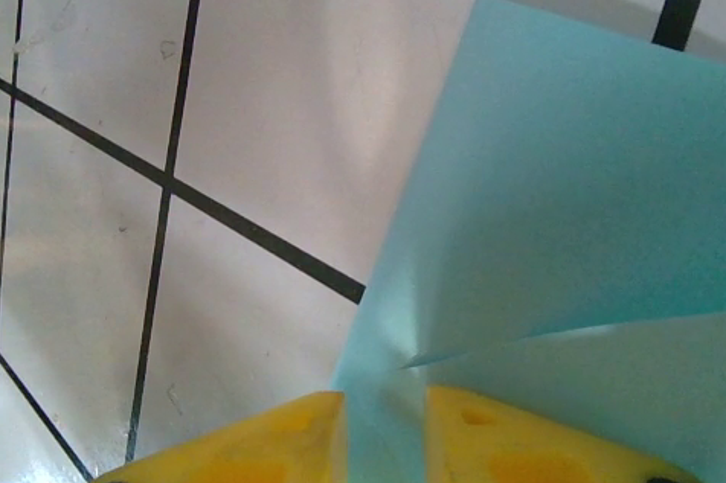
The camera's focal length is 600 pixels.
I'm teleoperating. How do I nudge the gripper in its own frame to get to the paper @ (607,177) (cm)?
right 2.8 / up 4.1 / forward 0.2

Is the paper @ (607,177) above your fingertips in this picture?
yes

